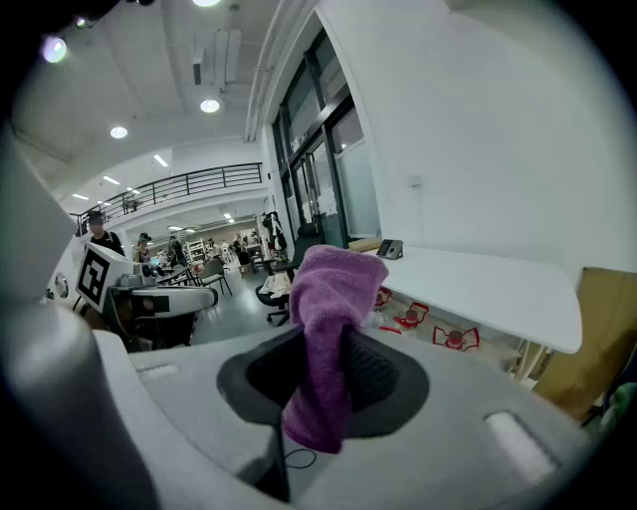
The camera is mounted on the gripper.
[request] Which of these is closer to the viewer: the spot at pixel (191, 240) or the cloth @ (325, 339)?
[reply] The cloth @ (325, 339)
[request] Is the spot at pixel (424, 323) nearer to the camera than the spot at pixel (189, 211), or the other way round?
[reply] The spot at pixel (424, 323)
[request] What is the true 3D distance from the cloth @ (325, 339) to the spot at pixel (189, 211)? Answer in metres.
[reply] 6.21 m
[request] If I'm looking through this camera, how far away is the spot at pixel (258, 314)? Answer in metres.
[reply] 1.94 m
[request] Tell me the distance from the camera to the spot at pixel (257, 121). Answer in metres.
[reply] 3.62 m
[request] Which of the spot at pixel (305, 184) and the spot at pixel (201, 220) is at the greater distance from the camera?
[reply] The spot at pixel (201, 220)
